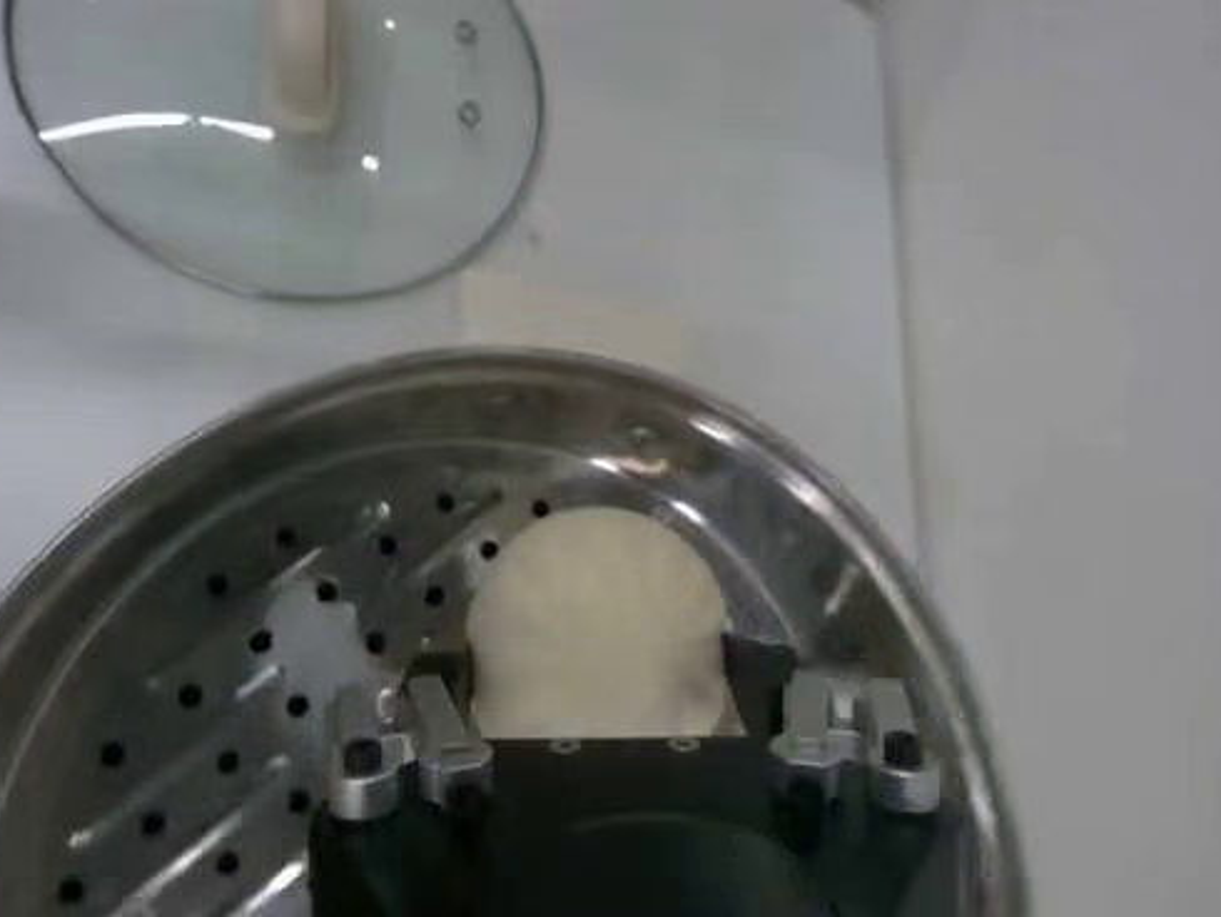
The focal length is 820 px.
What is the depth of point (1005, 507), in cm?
49.6
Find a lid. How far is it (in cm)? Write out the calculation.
Position in the image: (292, 138)
Endpoints: (48, 149), (534, 149)
Apparent span = 534 - 48 = 486 px
True span: about 26.2 cm
Depth = focal length * true span / apparent span = 820 * 26.2 / 486 = 44.2 cm
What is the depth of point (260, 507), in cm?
26.6
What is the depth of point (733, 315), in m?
0.521
